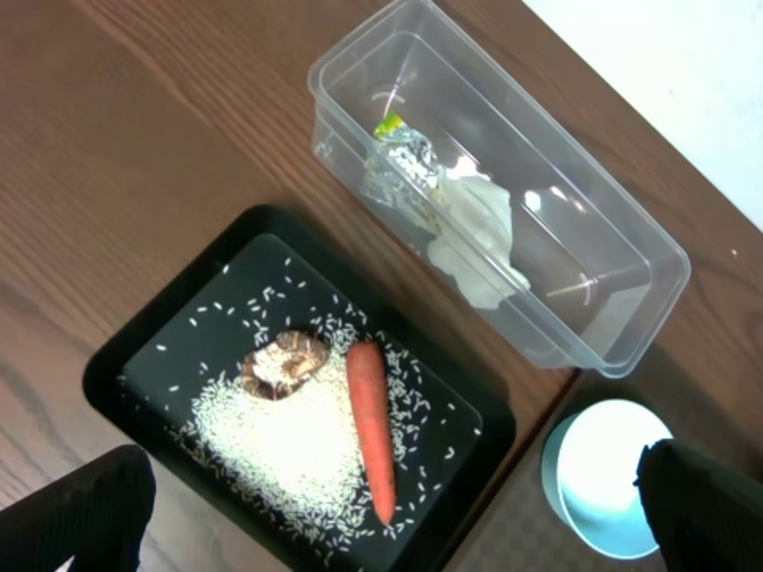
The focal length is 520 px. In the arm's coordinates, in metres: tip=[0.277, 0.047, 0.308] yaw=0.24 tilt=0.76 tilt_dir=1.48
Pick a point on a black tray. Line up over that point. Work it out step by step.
Black tray: at (162, 355)
Where the gripper would land: (269, 430)
Offset right in the image ≈ -0.080 m
Offset up in the image ≈ 0.052 m
Image right, in the arm's axes = (cos(yaw), sin(yaw)) = (cos(0.24), sin(0.24)) = (0.971, 0.238)
Image up, in the arm's axes = (-sin(yaw), cos(yaw)) = (-0.238, 0.971)
Move = offset right · image right + offset up · image up = -0.080 · (0.971, 0.238) + 0.052 · (-0.238, 0.971) = (-0.090, 0.031) m
Target = tip + move = (0.277, 0.047) + (-0.090, 0.031) = (0.187, 0.078) m
Distance to move = √((-0.090)² + 0.031²) = 0.095 m
Lined up to begin with (within 0.02 m)? 0.095 ≥ 0.02, so no
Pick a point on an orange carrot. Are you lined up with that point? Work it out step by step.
Orange carrot: at (367, 382)
Where the gripper would land: (269, 430)
Offset right in the image ≈ 0.067 m
Offset up in the image ≈ 0.036 m
Image right, in the arm's axes = (cos(yaw), sin(yaw)) = (cos(0.24), sin(0.24)) = (0.971, 0.238)
Image up, in the arm's axes = (-sin(yaw), cos(yaw)) = (-0.238, 0.971)
Move = offset right · image right + offset up · image up = 0.067 · (0.971, 0.238) + 0.036 · (-0.238, 0.971) = (0.056, 0.051) m
Target = tip + move = (0.277, 0.047) + (0.056, 0.051) = (0.333, 0.098) m
Distance to move = √(0.056² + 0.051²) = 0.076 m
Lined up (within 0.02 m)? 0.076 ≥ 0.02, so no
